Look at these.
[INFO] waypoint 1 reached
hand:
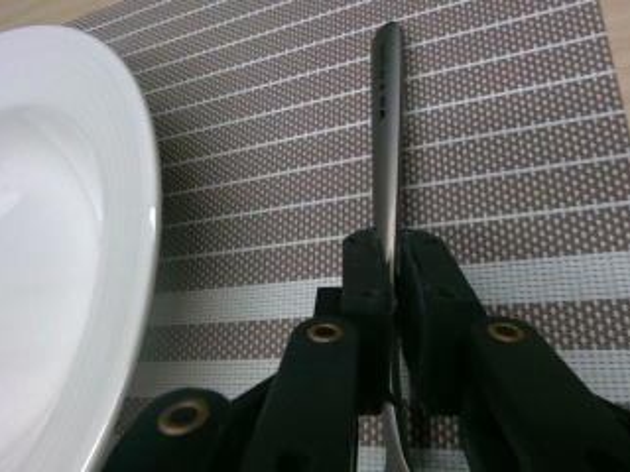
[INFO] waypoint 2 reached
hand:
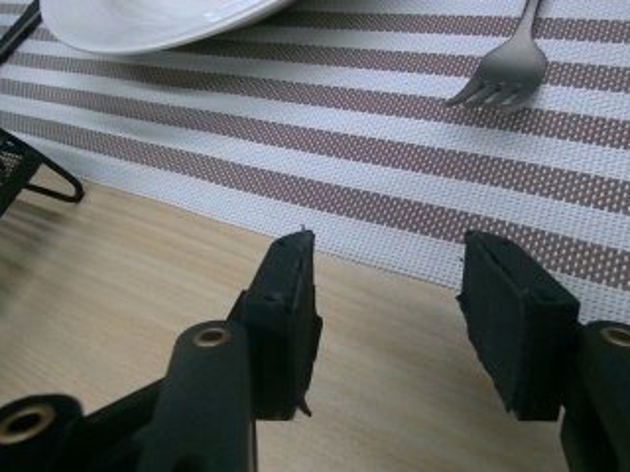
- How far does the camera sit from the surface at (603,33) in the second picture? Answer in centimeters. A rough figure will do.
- That's 14 centimetres.
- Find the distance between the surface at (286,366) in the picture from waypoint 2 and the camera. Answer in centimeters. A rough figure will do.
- 7 centimetres or so.
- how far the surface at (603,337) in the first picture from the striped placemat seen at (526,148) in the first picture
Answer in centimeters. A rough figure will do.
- I'd say 5 centimetres.
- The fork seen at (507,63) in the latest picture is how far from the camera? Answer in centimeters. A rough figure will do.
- It's about 15 centimetres away.
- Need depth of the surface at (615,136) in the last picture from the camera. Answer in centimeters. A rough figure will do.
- About 13 centimetres from the camera.
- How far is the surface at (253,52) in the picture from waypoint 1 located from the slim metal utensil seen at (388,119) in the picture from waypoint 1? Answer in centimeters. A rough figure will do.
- About 7 centimetres.
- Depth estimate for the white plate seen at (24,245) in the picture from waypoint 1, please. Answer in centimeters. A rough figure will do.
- About 18 centimetres from the camera.
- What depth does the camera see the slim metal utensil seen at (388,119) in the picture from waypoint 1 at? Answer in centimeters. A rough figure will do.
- About 13 centimetres from the camera.
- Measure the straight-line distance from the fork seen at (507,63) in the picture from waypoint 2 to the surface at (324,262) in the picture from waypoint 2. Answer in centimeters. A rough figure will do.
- Around 10 centimetres.
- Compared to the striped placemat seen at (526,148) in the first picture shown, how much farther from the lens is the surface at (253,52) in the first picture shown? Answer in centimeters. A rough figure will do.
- My estimate is 6 centimetres.
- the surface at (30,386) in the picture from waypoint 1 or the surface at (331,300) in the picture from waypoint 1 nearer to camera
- The surface at (331,300) in the picture from waypoint 1 is in front.
